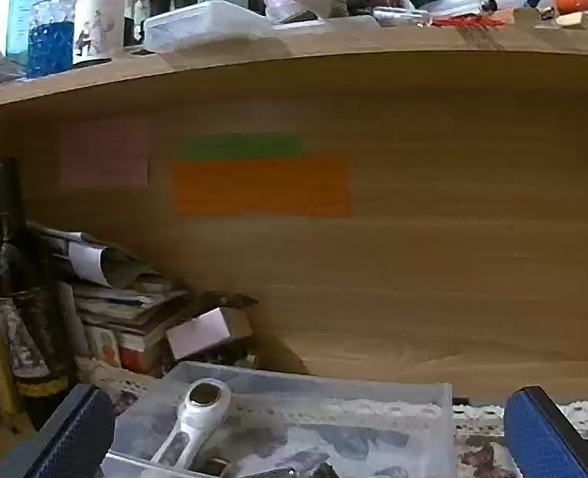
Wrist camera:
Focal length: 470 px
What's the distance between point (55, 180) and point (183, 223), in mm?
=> 209 millimeters
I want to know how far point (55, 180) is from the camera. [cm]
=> 58.1 centimeters
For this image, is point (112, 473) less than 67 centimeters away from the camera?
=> yes
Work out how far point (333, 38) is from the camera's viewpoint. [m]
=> 0.255 meters
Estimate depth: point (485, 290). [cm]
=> 47.0 centimeters
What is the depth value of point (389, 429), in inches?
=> 16.9 inches
